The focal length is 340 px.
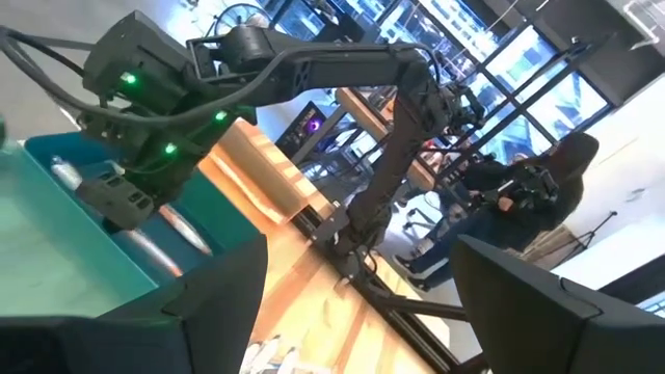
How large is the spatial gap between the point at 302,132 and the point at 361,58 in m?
2.25

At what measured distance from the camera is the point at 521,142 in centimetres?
386.8

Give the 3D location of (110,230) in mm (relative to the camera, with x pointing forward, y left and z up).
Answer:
(374, 251, -45)

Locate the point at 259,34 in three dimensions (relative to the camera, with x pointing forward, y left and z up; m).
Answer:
(0.334, 0.075, 0.155)

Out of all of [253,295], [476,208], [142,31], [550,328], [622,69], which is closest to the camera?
[550,328]

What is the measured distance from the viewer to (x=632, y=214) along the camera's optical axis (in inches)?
145.51

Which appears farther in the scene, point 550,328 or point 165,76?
point 165,76

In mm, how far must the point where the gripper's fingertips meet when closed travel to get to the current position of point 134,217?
262

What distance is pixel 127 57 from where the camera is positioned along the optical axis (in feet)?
0.89

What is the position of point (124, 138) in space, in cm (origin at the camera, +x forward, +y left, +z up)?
(32.7, 20.6, 5.1)

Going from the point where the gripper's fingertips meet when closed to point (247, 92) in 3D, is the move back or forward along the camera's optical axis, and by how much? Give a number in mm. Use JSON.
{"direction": "forward", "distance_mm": 197}

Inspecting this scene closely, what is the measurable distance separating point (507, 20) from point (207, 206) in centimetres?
452.2

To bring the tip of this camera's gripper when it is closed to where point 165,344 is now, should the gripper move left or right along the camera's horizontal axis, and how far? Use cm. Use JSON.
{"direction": "left", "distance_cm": 3.6}

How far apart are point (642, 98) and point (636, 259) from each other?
1727 mm

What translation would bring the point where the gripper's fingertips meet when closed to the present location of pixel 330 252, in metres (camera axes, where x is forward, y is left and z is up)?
(0.592, 0.018, -0.111)

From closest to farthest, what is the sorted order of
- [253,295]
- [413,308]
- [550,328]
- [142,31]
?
[550,328], [253,295], [142,31], [413,308]

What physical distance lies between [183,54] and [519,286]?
32.1 cm

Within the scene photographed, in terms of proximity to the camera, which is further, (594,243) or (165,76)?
(594,243)

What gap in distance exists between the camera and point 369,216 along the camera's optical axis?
64.3 cm

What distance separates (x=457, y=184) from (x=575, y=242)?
310.8 centimetres

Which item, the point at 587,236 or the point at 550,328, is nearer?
the point at 550,328

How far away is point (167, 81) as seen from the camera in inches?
11.64

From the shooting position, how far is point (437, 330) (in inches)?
31.48

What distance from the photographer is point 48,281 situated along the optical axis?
34.2cm

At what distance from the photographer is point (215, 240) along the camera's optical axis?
529 mm

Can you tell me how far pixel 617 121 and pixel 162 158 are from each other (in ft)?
15.67

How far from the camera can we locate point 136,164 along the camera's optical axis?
336 millimetres
